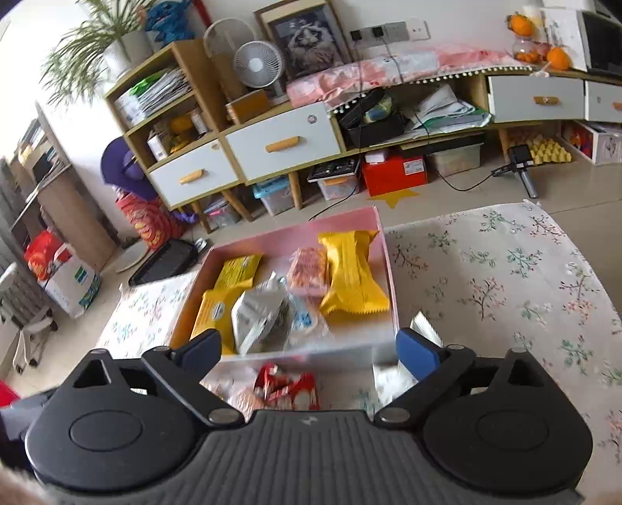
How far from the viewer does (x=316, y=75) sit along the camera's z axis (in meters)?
0.832

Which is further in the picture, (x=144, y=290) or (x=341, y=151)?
(x=341, y=151)

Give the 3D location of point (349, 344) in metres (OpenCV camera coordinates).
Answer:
(0.033, 0.064, 0.223)

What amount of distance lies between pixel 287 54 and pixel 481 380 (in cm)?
118.8

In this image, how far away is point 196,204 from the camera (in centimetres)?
115.7

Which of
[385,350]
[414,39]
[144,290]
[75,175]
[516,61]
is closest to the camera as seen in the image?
[385,350]

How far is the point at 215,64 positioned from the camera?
0.832 meters

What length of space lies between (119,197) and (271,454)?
154.4 centimetres

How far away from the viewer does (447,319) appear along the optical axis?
0.837 feet

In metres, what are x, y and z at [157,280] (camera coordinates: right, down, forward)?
(-0.652, 0.070, 1.129)

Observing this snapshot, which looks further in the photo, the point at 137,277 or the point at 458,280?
the point at 137,277

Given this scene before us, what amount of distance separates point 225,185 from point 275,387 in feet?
3.166

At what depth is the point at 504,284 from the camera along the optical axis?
253 mm

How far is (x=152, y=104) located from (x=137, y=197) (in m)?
0.494

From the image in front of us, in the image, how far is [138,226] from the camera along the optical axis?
1267 mm

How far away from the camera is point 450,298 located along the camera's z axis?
27.0 cm

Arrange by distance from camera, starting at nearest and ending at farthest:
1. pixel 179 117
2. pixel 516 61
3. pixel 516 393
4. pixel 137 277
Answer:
pixel 516 393, pixel 516 61, pixel 179 117, pixel 137 277

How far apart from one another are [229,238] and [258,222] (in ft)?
0.460

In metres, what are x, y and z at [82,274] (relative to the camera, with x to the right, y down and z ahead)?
(-1.241, 0.053, 1.232)

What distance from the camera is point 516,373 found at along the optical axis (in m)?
0.069

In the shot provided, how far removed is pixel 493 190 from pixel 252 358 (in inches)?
37.22

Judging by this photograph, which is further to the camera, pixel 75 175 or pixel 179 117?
pixel 75 175

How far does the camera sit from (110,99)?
2.627 ft
